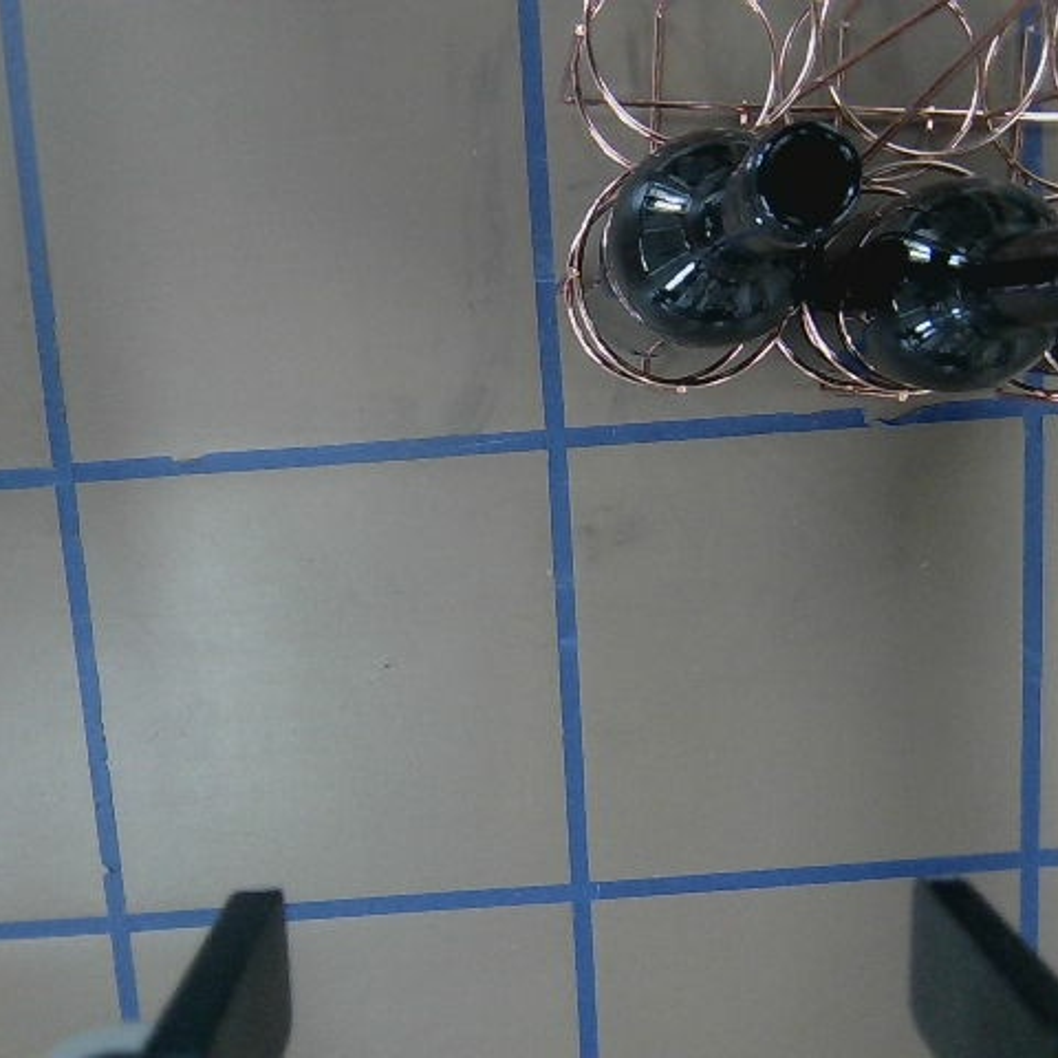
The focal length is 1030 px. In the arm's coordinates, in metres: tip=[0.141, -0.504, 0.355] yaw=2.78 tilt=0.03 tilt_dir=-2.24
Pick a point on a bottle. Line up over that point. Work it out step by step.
Bottle: pixel (728, 232)
Where the gripper would land: (534, 587)
Offset right in the picture ≈ 0.052 m
Offset up in the picture ≈ 0.130 m
Picture right, in the arm's axes = (cos(yaw), sin(yaw)) = (cos(2.78), sin(2.78)) = (-0.935, 0.354)
Picture up, in the arm's axes = (-sin(yaw), cos(yaw)) = (-0.354, -0.935)
Move = offset right × picture right + offset up × picture up = 0.052 × (-0.935, 0.354) + 0.130 × (-0.354, -0.935) = (-0.095, -0.103) m
Target = tip + move = (0.141, -0.504) + (-0.095, -0.103) = (0.046, -0.607) m
Distance to move = √((-0.095)² + (-0.103)²) = 0.140 m
Lined up to begin with (within 0.02 m)? 0.140 ≥ 0.02, so no
